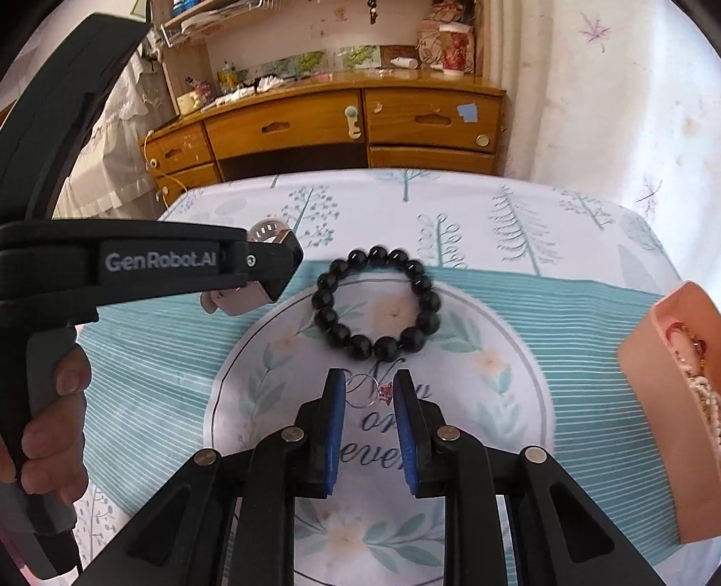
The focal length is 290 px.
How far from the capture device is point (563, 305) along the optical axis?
0.520ft

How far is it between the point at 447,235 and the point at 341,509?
19.1 centimetres

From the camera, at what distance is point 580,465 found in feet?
0.303

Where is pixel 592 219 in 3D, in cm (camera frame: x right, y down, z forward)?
(23.7, -7.9, 22.4)

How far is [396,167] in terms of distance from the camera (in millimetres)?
744

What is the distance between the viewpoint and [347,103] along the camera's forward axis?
63.3 cm

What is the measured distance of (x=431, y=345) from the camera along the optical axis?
14.8 centimetres

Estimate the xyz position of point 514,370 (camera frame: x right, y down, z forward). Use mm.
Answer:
(80, 40, 133)

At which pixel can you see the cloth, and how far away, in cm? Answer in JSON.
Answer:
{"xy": [519, 316], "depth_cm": 15.7}

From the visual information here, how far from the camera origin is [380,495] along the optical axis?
0.101 metres

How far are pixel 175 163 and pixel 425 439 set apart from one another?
113.1 cm

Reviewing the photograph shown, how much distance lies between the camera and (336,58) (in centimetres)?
98.2

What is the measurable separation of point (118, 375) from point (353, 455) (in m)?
0.175

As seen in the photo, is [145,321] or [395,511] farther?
[145,321]

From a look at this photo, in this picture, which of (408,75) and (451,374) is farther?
(408,75)

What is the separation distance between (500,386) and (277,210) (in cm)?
23.5

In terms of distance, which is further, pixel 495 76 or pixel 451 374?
pixel 495 76

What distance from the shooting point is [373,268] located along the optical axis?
190 millimetres
